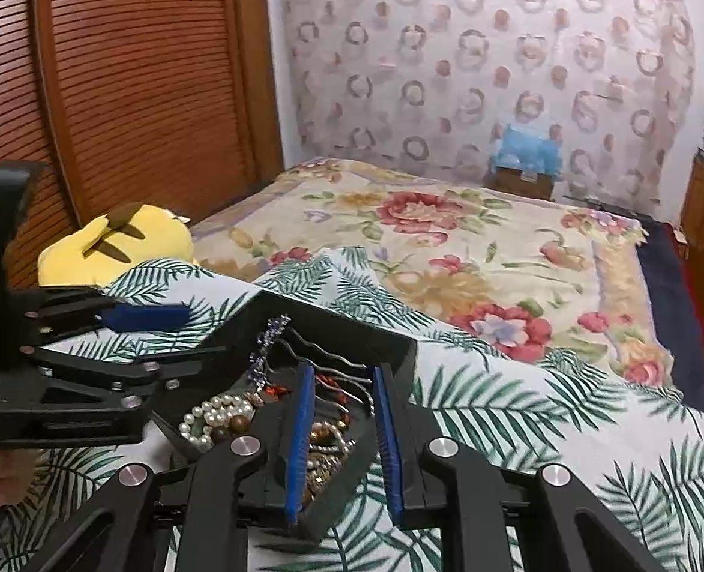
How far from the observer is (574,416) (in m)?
0.220

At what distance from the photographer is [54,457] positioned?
20.2 cm

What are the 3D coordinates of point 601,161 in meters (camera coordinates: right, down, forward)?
(1.292, -0.642, 1.518)

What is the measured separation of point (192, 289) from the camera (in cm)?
37.8

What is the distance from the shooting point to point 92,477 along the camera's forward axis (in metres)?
0.195

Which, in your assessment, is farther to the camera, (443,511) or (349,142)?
(349,142)

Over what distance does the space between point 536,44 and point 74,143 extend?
194.4cm

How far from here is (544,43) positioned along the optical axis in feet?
4.446

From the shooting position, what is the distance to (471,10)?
141.0 centimetres

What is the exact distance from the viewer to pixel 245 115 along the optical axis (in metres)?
1.215

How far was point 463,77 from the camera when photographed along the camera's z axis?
164.7cm

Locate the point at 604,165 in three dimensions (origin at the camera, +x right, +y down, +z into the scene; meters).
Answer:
(1.310, -0.621, 1.517)

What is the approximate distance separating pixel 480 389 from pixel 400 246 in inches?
29.15

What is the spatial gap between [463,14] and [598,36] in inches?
27.90

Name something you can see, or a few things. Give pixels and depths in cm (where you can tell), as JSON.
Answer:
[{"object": "beads", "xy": [219, 413], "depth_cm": 22.6}, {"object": "slatted wooden wardrobe", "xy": [46, 60]}]

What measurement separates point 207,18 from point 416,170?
56.50 inches

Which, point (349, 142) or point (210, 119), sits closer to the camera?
point (210, 119)
